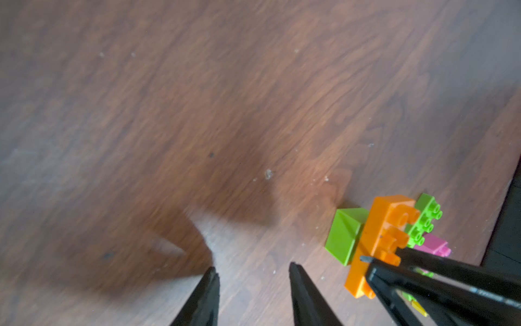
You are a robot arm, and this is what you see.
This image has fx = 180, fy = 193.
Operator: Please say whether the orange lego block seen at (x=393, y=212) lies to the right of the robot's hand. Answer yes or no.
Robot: yes
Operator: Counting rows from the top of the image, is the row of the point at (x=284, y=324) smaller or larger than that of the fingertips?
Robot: larger
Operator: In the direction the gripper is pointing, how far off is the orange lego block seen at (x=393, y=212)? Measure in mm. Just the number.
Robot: 25
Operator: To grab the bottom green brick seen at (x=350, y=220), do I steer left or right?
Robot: right
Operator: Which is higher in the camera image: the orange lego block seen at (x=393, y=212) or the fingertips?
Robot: the orange lego block seen at (x=393, y=212)
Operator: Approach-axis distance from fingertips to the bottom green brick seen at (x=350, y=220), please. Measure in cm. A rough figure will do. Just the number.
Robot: 3
